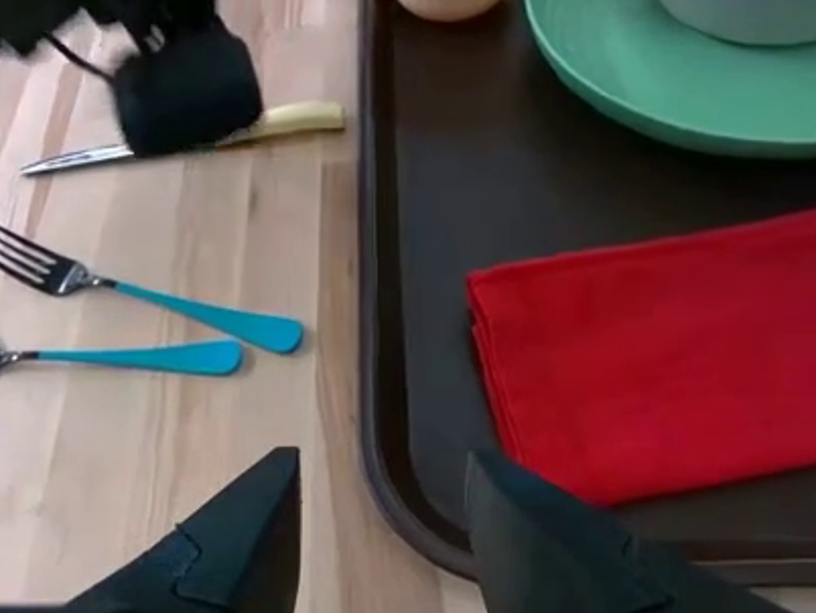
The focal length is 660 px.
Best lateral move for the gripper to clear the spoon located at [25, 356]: right.
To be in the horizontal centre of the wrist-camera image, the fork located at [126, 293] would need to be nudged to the right.
